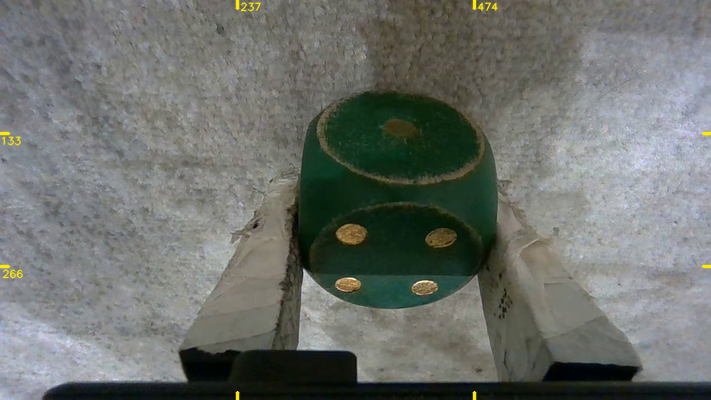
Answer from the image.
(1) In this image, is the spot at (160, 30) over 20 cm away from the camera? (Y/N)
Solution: N
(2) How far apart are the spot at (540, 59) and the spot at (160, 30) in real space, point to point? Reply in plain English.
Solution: approx 11.6 cm
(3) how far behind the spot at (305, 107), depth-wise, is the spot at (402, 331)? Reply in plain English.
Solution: About 9.5 cm.
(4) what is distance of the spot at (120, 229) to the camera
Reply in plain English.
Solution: Roughly 16.4 cm.
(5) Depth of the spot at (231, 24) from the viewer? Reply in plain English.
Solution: Looks like 10.5 cm.
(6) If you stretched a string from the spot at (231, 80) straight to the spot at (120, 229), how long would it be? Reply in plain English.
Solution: Close to 9.8 cm.
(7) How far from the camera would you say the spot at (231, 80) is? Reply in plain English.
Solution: That's 11.6 cm.
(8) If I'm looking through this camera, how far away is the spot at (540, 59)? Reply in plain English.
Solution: It's about 11.0 cm away.
